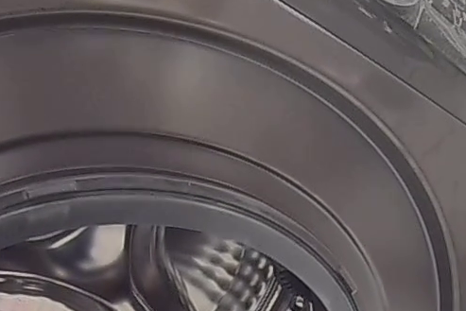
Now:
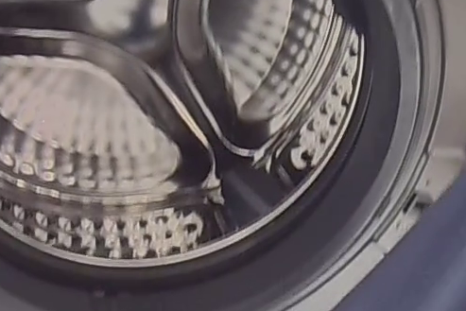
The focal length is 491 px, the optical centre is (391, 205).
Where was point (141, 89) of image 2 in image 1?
out of view
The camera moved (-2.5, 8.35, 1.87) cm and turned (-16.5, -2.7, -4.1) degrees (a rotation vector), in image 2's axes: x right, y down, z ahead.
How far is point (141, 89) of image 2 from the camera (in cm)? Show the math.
In image 1: out of view, so can't triangulate
Depth by eye ≈ 49.4 cm
